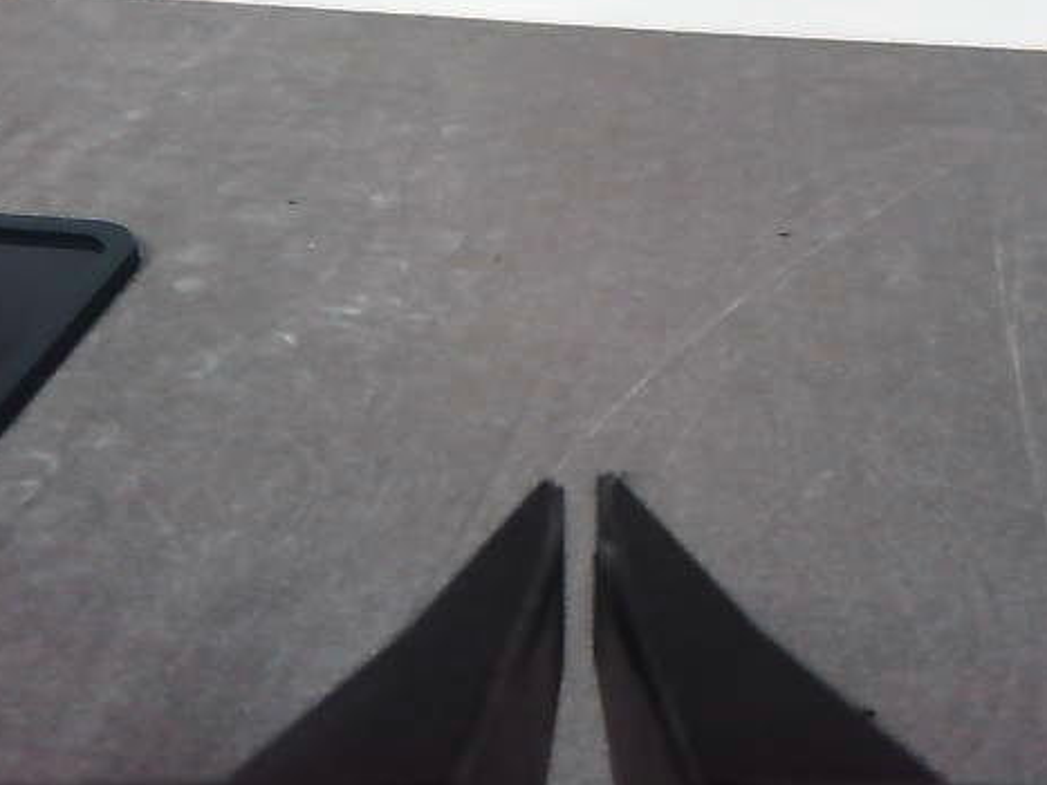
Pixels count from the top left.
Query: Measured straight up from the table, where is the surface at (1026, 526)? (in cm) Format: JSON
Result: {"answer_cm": 0.0}
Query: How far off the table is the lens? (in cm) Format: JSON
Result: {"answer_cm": 21.9}
